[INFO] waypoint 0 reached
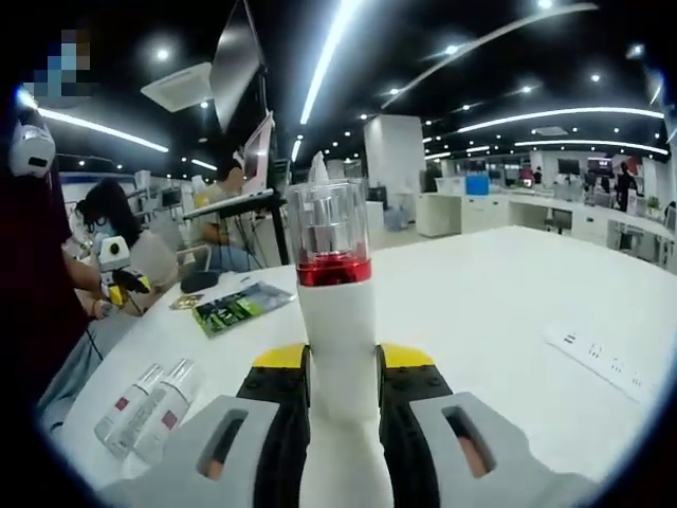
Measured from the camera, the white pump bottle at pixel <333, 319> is 0.10 m away.
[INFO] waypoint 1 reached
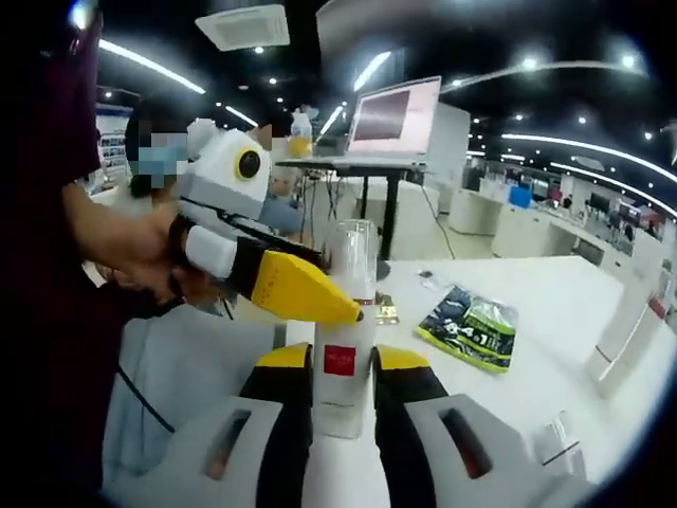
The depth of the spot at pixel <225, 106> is 3.96 m.
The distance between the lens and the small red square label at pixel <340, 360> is 0.09 m.
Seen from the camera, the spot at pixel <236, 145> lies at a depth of 0.14 m.
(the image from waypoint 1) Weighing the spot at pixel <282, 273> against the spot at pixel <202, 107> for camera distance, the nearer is the spot at pixel <282, 273>.
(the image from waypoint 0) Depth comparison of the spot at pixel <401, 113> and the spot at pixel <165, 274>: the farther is the spot at pixel <401, 113>.
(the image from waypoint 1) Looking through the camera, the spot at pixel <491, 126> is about 3.89 m away.
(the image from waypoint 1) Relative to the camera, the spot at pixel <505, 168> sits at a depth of 4.20 m.
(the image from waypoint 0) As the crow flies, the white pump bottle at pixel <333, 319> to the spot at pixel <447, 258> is 0.42 m.
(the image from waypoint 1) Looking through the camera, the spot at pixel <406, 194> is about 1.79 m away.
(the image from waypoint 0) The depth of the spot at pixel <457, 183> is 2.69 m.
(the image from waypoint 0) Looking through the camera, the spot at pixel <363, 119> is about 4.53 m away.
